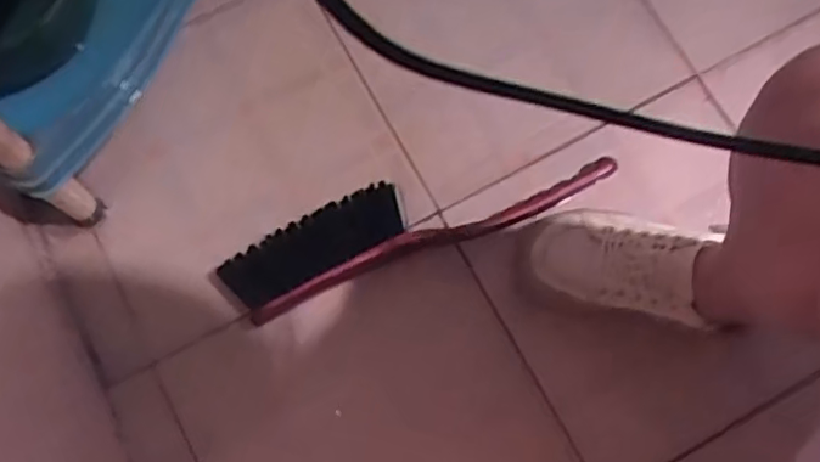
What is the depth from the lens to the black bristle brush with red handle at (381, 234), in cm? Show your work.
Opposite edges: (239, 303), (610, 157)
Actual span parallel to the image plane ~ 37.2 cm
Span in the image = sqrt((610 - 239)**2 + (303 - 157)**2) = 399 px
Focal length ~ 760 px
Depth = focal length * actual span / span in the image = 760 * 37.2 / 399 = 70.9 cm
